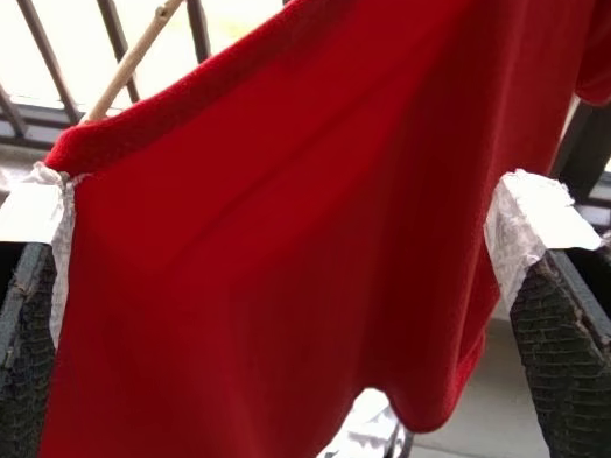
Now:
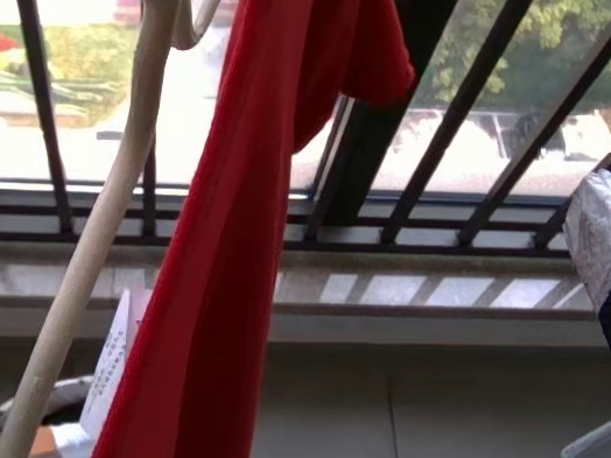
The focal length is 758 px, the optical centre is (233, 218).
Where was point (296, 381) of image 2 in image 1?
[500, 361]
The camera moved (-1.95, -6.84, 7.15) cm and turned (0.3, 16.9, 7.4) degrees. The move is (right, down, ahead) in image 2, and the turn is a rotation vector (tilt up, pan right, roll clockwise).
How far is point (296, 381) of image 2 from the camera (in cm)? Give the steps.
Match in image 1: (500, 361)
Lens distortion: small
Corrected for the turn = (500, 361) rotated by (-0.3, -16.9, -7.4) degrees = (282, 337)
Shift in y = 337 − 381 = -44 px
Pixels from centre = 337 − 218 = 119 px
Depth = (focal length × move down − pixels from centre × move ahead) ÷ shift = (758 × (-6.84) − 119 × 7.15) ÷ (-44) = (-5184.72 − 850.85) ÷ (-44) = -6035.57 ÷ (-44) = 137.2 cm
